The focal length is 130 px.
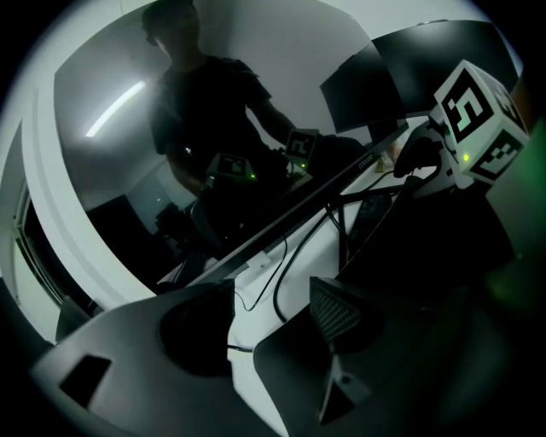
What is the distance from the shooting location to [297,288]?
0.187 m

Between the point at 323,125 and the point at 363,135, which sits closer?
the point at 323,125

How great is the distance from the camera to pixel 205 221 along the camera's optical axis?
0.107 meters

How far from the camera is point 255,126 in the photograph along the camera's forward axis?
0.098m

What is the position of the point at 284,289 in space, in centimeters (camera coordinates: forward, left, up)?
(19.5, -1.7, -11.7)

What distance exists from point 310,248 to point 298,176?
0.154 metres

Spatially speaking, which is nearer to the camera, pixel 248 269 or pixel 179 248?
pixel 179 248

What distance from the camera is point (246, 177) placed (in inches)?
4.28

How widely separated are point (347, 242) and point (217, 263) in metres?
0.185

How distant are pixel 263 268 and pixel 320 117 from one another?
264 mm

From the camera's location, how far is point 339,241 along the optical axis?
0.196 meters

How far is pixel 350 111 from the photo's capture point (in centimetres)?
13.0

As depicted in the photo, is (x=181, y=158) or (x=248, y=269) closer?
(x=181, y=158)

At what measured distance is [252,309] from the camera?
0.189 metres

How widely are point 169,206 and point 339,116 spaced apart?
0.693ft

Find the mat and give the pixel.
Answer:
(290,368)

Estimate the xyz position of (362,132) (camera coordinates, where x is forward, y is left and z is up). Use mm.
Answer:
(146, -129, 126)

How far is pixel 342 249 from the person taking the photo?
7.29 inches
